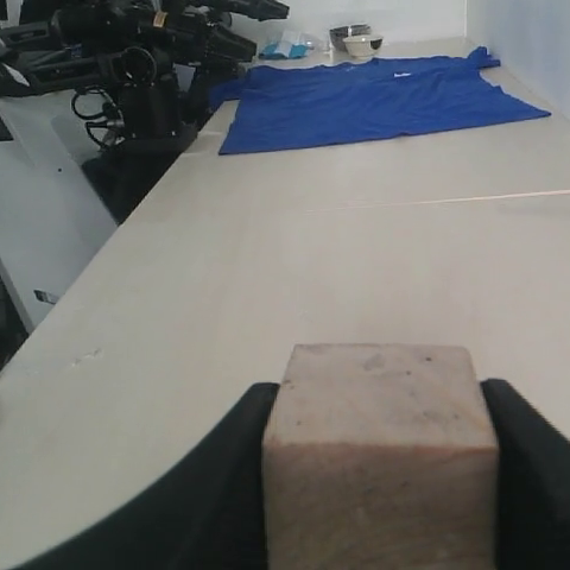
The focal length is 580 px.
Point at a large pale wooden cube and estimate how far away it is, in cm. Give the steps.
Pixel: (380, 445)
Edges: (264, 457), (498, 457)
Size in pixels = 498 - 264 = 234 px
Actual size ≈ 3.6 cm
Depth = focal length · actual size / size in pixels = 580 · 3.6 / 234 = 8.9 cm
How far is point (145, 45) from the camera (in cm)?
102.1
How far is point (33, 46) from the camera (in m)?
1.053
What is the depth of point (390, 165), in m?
0.938
